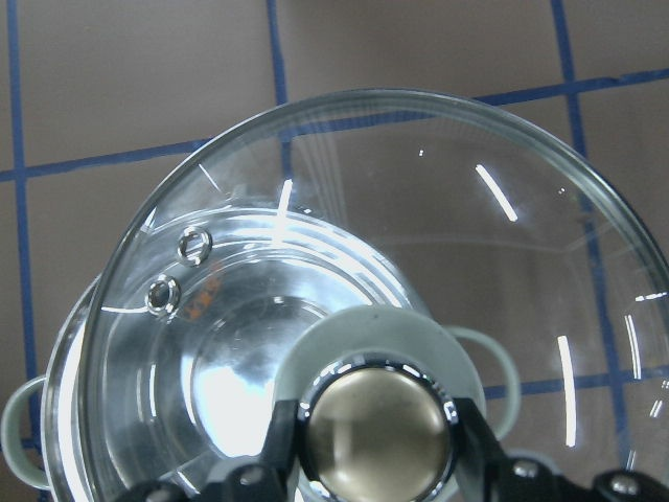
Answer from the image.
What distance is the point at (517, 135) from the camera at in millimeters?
~198 millimetres.
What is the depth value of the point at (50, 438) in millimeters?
~285 millimetres.
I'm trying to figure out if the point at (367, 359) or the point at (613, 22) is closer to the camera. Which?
The point at (367, 359).
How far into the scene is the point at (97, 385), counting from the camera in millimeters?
~208 millimetres.
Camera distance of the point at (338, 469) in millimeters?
~133 millimetres.
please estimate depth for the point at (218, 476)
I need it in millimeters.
~221 millimetres.
